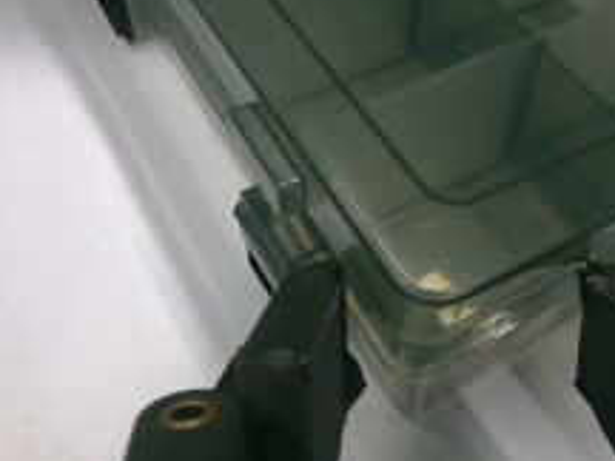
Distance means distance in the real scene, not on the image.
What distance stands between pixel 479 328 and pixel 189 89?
0.440 ft

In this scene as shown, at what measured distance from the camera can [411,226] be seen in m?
0.076

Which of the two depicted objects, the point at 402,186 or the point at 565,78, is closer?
the point at 402,186

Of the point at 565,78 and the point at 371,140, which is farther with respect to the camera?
the point at 565,78

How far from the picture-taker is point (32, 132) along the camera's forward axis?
18.8 centimetres

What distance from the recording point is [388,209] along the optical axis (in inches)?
3.07

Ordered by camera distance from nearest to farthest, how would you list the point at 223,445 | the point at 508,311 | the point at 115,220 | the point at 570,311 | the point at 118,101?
1. the point at 223,445
2. the point at 508,311
3. the point at 570,311
4. the point at 115,220
5. the point at 118,101

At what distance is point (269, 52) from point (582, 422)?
0.320 feet

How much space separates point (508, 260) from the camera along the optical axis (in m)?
0.075

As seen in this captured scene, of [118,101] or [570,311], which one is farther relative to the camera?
[118,101]

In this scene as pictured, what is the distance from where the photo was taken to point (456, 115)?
0.122 meters

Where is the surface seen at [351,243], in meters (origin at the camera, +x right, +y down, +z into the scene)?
(0.006, 0.002, 0.081)

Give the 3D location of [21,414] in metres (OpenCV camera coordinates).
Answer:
(-0.060, 0.039, 0.140)

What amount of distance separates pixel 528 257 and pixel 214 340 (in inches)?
3.46

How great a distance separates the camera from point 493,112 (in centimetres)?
12.8

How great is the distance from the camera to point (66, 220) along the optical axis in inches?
6.66

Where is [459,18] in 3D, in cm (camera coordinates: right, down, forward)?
(3.9, -5.3, 15.5)

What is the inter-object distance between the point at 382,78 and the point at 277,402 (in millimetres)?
136

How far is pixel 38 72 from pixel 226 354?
4.40 inches

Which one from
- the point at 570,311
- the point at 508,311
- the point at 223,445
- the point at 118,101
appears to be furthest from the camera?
the point at 118,101

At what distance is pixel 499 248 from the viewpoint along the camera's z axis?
0.075 metres

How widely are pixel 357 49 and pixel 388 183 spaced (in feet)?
0.346

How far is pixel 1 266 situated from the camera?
0.163 m
